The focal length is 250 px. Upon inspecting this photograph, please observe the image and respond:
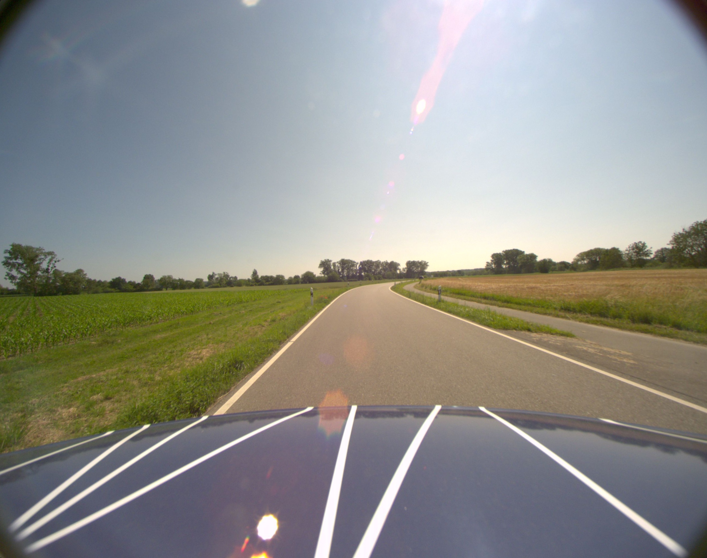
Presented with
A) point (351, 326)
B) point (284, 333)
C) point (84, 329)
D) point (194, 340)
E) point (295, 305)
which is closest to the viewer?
point (284, 333)

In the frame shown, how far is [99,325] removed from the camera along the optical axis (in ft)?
43.7

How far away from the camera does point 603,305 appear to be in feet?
30.3

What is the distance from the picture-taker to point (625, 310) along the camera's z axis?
8.54 metres

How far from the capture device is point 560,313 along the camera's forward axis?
10.7 meters

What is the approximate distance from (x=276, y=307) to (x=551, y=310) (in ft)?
61.4

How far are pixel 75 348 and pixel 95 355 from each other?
1531 mm

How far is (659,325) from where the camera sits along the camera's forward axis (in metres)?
7.43

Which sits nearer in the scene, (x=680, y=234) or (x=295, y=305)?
(x=295, y=305)

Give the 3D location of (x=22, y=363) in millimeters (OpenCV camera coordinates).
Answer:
(-10334, 2555, 7728)

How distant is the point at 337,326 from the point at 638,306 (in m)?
9.92

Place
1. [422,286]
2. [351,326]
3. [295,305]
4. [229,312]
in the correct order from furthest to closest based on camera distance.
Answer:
1. [422,286]
2. [295,305]
3. [229,312]
4. [351,326]

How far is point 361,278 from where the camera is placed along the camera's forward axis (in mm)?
49981

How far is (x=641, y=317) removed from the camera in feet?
25.8

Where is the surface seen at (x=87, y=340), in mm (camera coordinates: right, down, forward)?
(-10940, 2419, 10143)

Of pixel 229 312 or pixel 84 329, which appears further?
pixel 229 312

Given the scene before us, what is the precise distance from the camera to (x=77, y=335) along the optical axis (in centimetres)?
1030

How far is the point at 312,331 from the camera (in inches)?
320

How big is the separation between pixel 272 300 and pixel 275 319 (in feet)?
50.1

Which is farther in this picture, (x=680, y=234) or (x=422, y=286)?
(x=680, y=234)

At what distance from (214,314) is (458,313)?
15.9 meters

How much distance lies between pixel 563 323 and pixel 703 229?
11901 cm

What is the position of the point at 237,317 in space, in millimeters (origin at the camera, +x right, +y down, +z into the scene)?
(-7704, 2347, 16298)
